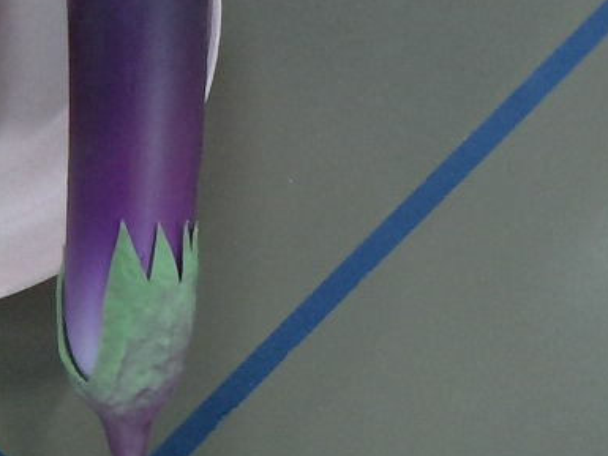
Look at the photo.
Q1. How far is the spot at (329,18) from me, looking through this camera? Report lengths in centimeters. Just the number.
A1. 28.1

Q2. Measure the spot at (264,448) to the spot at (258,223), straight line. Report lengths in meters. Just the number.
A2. 0.082

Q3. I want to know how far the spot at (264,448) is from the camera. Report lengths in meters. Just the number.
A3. 0.261

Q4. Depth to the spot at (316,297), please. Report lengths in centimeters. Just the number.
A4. 26.9

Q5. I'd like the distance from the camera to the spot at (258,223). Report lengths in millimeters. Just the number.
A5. 271

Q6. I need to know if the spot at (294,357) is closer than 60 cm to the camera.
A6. yes

